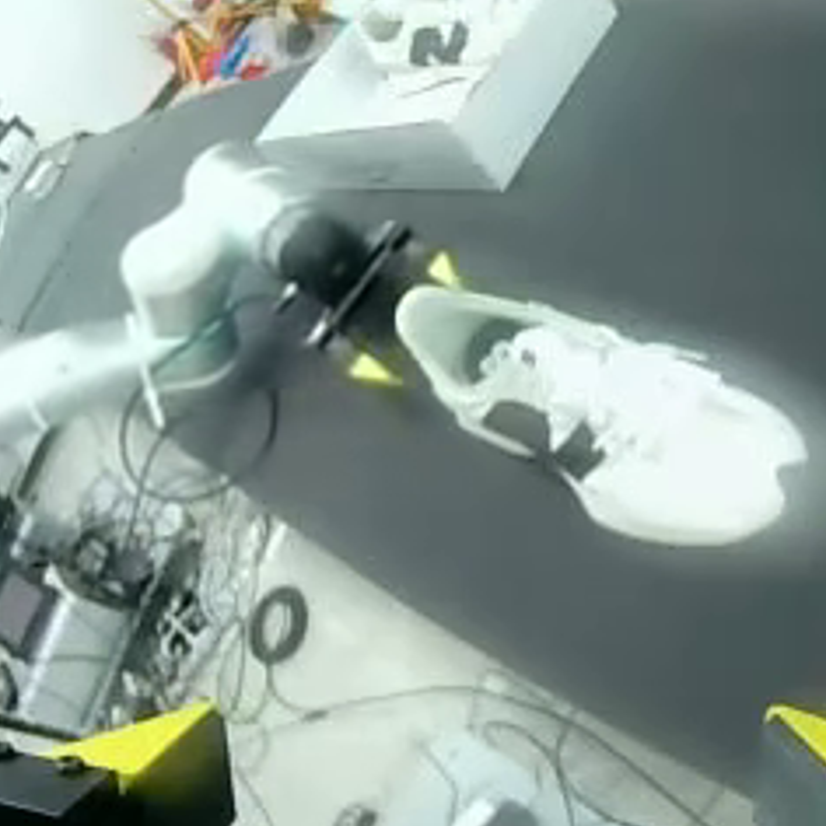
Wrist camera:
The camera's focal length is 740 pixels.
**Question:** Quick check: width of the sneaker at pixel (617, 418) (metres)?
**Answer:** 0.094 metres

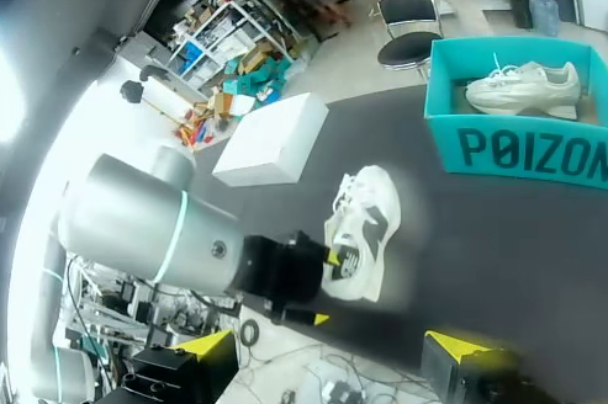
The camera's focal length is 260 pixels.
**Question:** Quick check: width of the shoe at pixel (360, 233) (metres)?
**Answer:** 0.127 metres

